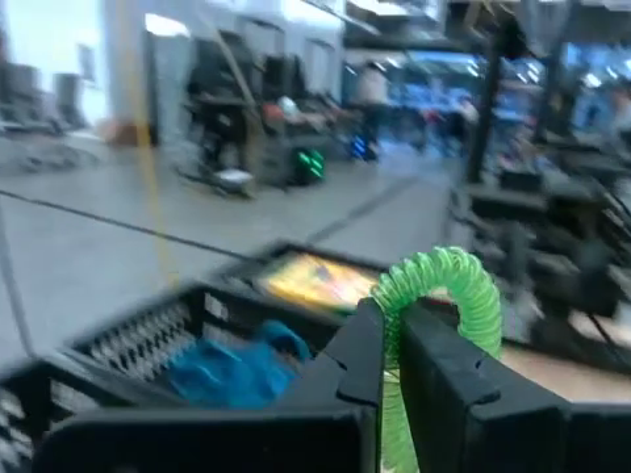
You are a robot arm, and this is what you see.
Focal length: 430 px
Question: Please identify which of the point at (28, 243) and the point at (342, 221) is nearest the camera.
1: the point at (28, 243)
2: the point at (342, 221)
Answer: 1

Question: Tell me which of the point at (203, 141) and the point at (141, 34) sits nearer to the lens.
1: the point at (141, 34)
2: the point at (203, 141)
Answer: 2

Question: What is the true 3D distance from the point at (28, 243) to the point at (141, 34)?
1: 1.82 m
2: 3.34 m
Answer: 2

Question: Calculate the distance from the point at (203, 141) to the point at (109, 76).
1: 1.85 m
2: 0.74 m
3: 1.17 m
4: 0.46 m
Answer: 1

Question: Say the depth of the point at (109, 76).
1: 5.39 m
2: 2.73 m
Answer: 1

Question: distance camera the point at (3, 53)
1: 4.74 m
2: 9.65 m
Answer: 1

